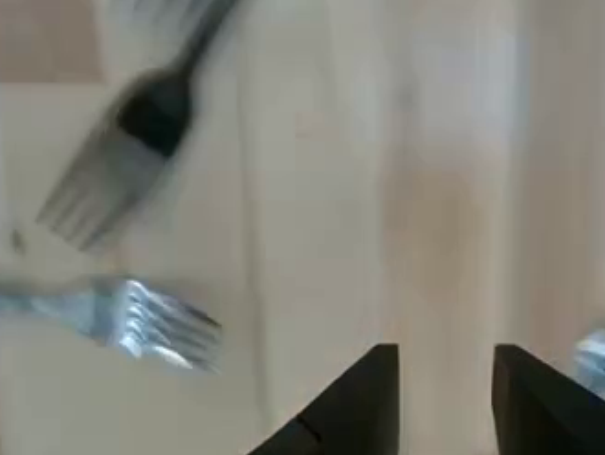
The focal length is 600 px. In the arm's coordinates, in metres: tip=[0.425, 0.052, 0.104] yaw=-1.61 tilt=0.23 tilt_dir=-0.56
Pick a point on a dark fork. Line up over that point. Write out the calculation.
Dark fork: at (127, 138)
Spot straight below the gripper: (382, 271)
Gap right in the picture ~ -0.084 m
Gap up in the picture ~ 0.047 m
Picture right, in the arm's axes = (cos(yaw), sin(yaw)) = (cos(-1.61), sin(-1.61)) = (-0.039, -0.999)
Picture up, in the arm's axes = (-sin(yaw), cos(yaw)) = (0.999, -0.039)
Move = gap right * picture right + gap up * picture up = -0.084 * (-0.039, -0.999) + 0.047 * (0.999, -0.039) = (0.050, 0.082) m
Goal = tip + move = (0.425, 0.052) + (0.050, 0.082) = (0.475, 0.134) m
Length of the move = sqrt(0.050**2 + 0.082**2) = 0.096 m
Lined up to begin with (within 0.02 m)? 0.096 >= 0.02, so no
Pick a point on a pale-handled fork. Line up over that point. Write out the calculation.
Pale-handled fork: at (15, 294)
Spot straight below the gripper: (382, 271)
Gap right in the picture ~ -0.124 m
Gap up in the picture ~ -0.005 m
Picture right, in the arm's axes = (cos(yaw), sin(yaw)) = (cos(-1.61), sin(-1.61)) = (-0.039, -0.999)
Picture up, in the arm's axes = (-sin(yaw), cos(yaw)) = (0.999, -0.039)
Move = gap right * picture right + gap up * picture up = -0.124 * (-0.039, -0.999) + (-0.005) * (0.999, -0.039) = (0.000, 0.124) m
Goal = tip + move = (0.425, 0.052) + (0.000, 0.124) = (0.425, 0.176) m
Length of the move = sqrt(0.000**2 + 0.124**2) = 0.124 m
Lined up to begin with (within 0.02 m)? 0.124 >= 0.02, so no
